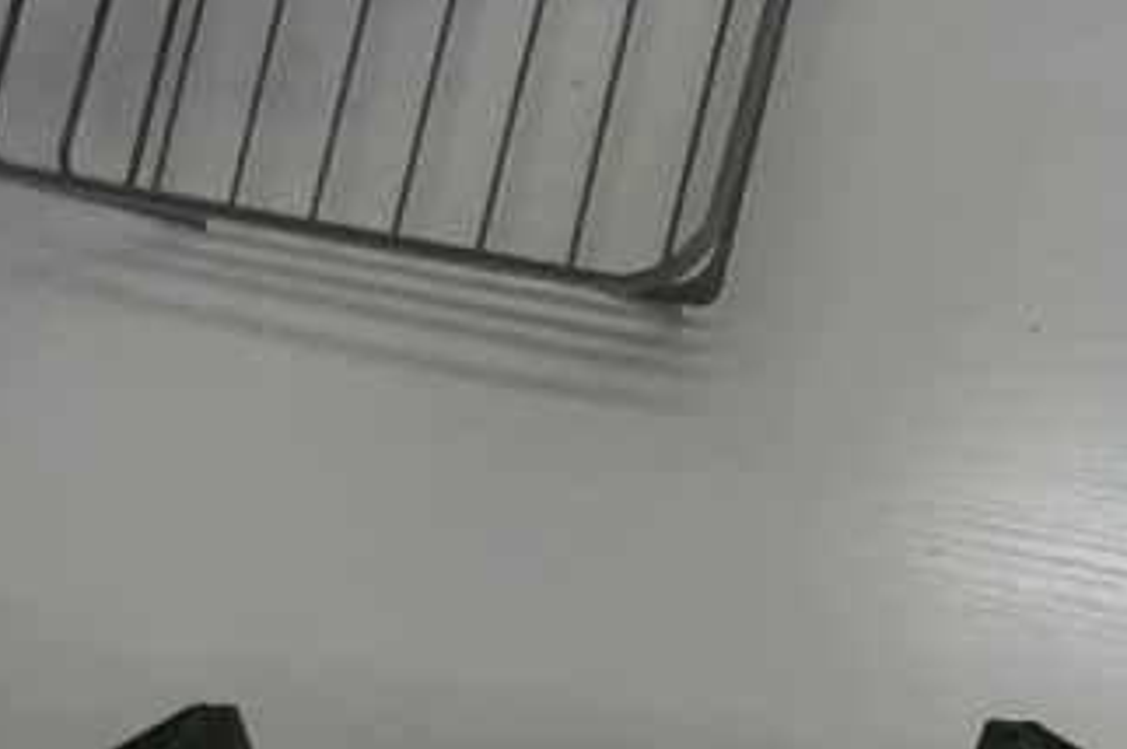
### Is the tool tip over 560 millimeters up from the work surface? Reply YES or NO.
NO

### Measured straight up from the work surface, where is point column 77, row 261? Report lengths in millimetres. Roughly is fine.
0 millimeters

